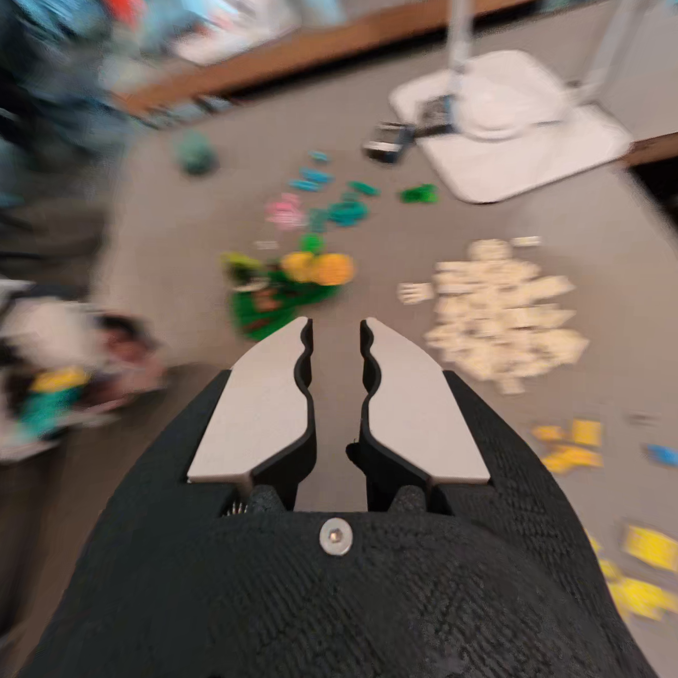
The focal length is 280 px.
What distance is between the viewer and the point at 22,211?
176.4cm

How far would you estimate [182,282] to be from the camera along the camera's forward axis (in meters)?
0.33

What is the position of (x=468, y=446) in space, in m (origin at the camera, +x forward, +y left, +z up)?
(0.070, -0.032, -0.026)

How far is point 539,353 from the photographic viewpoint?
0.22 m

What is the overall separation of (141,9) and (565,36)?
675 mm

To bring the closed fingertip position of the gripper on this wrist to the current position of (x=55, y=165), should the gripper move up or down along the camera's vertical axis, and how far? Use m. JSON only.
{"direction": "up", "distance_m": 1.147}

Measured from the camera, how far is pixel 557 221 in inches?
10.46

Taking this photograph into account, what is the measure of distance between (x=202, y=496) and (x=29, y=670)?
28mm

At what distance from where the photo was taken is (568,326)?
229mm

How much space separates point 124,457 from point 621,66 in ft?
2.20

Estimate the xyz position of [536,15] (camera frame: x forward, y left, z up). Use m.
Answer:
(0.389, -0.270, 0.443)

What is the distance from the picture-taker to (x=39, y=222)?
1687mm

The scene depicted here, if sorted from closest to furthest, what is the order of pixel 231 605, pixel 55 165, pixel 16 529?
pixel 231 605 < pixel 16 529 < pixel 55 165

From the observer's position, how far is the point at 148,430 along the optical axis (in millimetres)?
266

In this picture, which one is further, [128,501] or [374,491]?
[374,491]

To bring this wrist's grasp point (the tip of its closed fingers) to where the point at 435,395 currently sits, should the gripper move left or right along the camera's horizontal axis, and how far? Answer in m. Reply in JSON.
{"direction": "right", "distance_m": 0.029}

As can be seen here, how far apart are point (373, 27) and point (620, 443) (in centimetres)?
54.5

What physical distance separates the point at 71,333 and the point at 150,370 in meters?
0.10

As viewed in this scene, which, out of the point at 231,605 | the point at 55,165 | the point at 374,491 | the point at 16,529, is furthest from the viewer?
the point at 55,165

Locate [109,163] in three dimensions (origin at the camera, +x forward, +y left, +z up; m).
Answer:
(1.773, 1.431, 1.093)

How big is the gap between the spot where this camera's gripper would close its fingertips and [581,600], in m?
0.12

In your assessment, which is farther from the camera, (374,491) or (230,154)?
(230,154)

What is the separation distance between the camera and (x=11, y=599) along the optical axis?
0.23m

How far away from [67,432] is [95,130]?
2.67 metres

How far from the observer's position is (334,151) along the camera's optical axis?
359 mm

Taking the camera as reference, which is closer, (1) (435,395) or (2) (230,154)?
(1) (435,395)

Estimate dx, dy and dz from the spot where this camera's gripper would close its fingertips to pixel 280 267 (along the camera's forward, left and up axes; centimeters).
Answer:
(12.5, 5.5, 5.9)
